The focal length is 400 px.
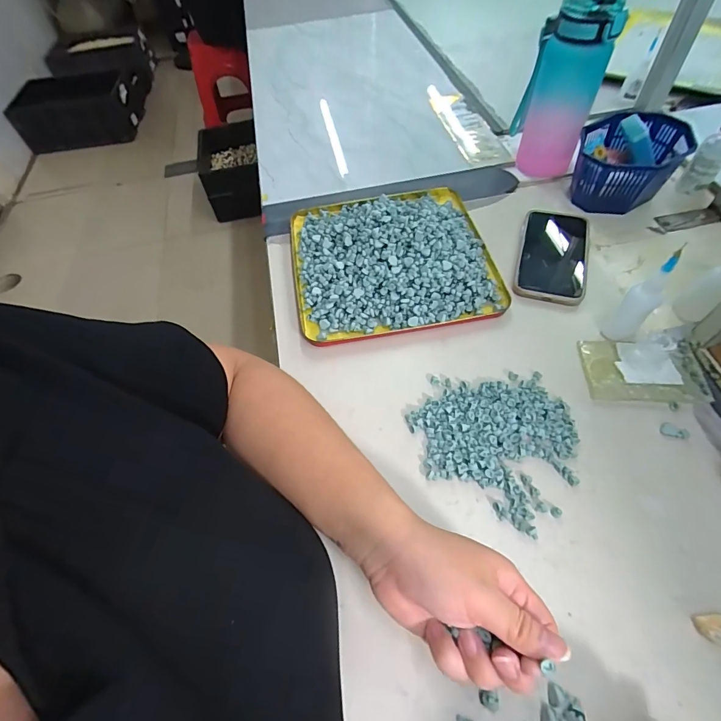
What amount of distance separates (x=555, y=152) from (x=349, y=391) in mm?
598

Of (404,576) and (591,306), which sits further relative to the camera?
(591,306)

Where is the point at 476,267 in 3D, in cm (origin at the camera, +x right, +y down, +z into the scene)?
(13.9, -11.1, 47.3)

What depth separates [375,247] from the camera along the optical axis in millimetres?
472

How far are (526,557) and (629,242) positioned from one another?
44.3 centimetres

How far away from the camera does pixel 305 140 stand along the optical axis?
2.441ft

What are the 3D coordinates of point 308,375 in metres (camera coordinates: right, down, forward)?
(-0.056, 0.016, 0.426)

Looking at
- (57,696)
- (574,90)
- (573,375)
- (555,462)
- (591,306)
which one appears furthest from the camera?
(574,90)

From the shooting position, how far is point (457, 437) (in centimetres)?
36.8

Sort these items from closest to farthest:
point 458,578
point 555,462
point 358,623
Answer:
point 458,578 < point 358,623 < point 555,462

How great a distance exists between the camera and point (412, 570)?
24.0 centimetres

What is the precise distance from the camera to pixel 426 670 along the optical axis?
0.281 metres

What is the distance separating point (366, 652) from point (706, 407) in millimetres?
374

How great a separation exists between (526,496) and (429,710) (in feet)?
0.556

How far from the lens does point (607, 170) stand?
515 millimetres

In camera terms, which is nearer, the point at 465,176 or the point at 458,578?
the point at 458,578

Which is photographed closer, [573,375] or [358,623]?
[358,623]

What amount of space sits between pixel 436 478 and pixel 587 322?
0.255 metres

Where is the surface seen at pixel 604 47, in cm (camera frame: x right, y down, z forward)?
(30.0, -38.5, 48.6)

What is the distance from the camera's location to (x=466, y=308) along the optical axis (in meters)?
0.450

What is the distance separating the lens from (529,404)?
0.378 m

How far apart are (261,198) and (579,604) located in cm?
63.0

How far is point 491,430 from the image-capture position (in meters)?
0.365
